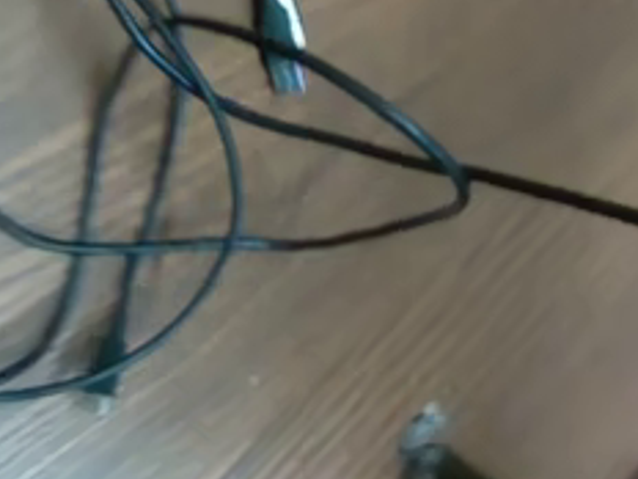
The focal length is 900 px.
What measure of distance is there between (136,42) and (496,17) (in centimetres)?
21.8

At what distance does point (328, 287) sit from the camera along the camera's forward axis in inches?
17.01

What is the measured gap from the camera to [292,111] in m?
0.410

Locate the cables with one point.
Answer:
(144, 39)

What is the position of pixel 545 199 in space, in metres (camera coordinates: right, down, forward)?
(0.122, -0.023, 0.527)

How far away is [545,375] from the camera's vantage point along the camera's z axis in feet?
1.765

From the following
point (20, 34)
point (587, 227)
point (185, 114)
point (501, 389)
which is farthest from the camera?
point (587, 227)

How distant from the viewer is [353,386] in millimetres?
447

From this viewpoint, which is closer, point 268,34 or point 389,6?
point 268,34

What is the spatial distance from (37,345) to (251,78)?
0.487 feet

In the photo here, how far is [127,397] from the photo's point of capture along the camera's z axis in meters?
0.368

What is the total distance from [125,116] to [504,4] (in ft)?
0.772

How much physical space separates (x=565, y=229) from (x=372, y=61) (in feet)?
0.553

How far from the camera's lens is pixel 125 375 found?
14.46 inches

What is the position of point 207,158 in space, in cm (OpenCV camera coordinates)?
(-4.8, -3.5, 38.3)

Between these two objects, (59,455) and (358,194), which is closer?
(59,455)

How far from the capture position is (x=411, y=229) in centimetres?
46.3

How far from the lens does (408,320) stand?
467mm
